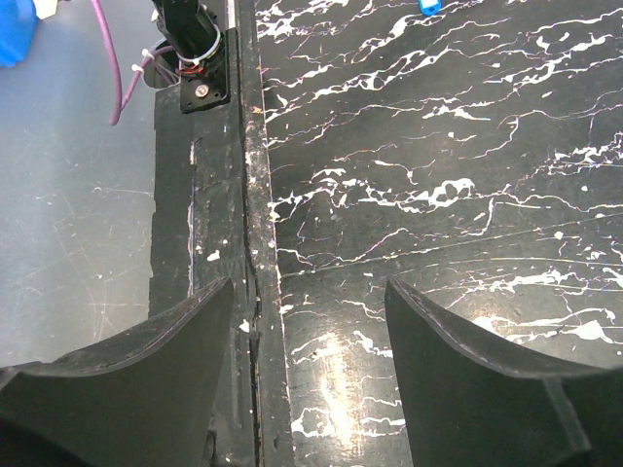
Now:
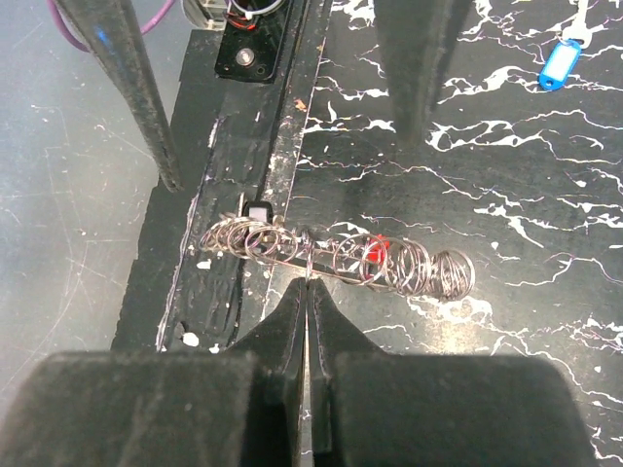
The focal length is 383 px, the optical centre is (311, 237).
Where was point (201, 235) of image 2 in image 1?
[205, 234]
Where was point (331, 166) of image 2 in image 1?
[295, 136]
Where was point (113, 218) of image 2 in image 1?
[123, 253]
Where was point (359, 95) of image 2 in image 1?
[299, 80]
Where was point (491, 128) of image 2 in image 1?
[409, 59]
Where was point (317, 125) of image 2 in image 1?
[274, 113]
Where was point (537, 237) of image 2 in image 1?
[482, 114]
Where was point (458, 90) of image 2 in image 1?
[373, 47]
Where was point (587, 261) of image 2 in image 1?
[530, 114]
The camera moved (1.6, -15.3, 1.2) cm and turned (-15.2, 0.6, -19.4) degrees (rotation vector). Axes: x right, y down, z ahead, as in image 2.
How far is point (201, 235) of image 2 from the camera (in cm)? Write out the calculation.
Same point in image 1: (205, 234)
Lens distortion: small
With the camera's turn undone = (205, 234) rotated by (15.2, -0.6, 19.4) degrees = (220, 93)
Shift in y = 93 - 235 = -142 px
Pixels from centre = 93 - 237 = -144 px
Depth = (focal length * move down - pixels from centre * move ahead) / shift = (383 * (-15.3) - (-144) * 1.2) / (-142) = (-5859.9 - (-172.8)) / (-142) = -5687.1 / (-142) = 40.1 cm
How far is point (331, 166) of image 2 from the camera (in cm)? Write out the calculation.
Same point in image 1: (295, 136)
Lens distortion: small
With the camera's turn undone = (295, 136) rotated by (15.2, -0.6, 19.4) degrees = (346, 18)
Shift in y = 18 - 166 = -148 px
Pixels from centre = 18 - 237 = -219 px
Depth = (focal length * move down - pixels from centre * move ahead) / shift = (383 * (-15.3) - (-219) * 1.2) / (-148) = (-5859.9 - (-262.8)) / (-148) = -5597.1 / (-148) = 37.8 cm
